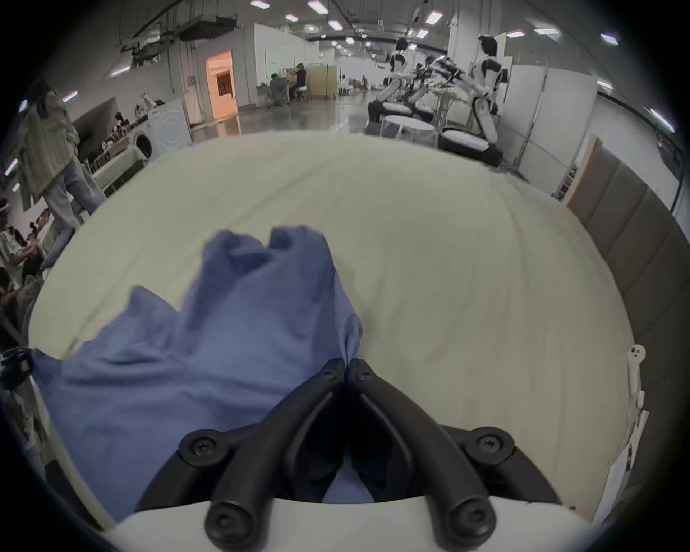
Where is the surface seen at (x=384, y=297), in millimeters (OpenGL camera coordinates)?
(40, -21, -204)

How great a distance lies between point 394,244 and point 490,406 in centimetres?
21.3

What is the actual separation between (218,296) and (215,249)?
0.161ft

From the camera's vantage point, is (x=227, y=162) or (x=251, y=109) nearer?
(x=227, y=162)

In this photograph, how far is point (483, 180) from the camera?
0.448 metres

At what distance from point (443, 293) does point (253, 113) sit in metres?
6.645

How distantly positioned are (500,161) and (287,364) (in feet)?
8.269

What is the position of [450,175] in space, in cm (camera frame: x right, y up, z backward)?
(26.4, 25.3, -42.7)

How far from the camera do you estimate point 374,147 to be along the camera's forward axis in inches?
20.14

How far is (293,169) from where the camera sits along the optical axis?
1.264 ft

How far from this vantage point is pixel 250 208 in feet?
0.956

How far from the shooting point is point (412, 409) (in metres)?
0.067

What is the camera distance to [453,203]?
0.333 m

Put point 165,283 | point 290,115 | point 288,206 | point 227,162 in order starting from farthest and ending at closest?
1. point 290,115
2. point 227,162
3. point 288,206
4. point 165,283

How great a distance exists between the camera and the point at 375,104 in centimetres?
251.2

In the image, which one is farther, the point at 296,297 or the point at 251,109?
the point at 251,109

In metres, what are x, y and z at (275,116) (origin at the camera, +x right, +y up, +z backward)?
(-1.585, 3.635, -3.542)

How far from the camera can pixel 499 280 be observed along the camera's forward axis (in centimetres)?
22.3

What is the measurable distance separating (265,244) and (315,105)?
6373 millimetres

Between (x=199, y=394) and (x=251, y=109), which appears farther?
(x=251, y=109)

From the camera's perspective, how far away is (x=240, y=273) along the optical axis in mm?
185

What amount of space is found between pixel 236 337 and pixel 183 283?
0.130 m

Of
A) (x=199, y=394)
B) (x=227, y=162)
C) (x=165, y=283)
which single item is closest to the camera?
(x=199, y=394)
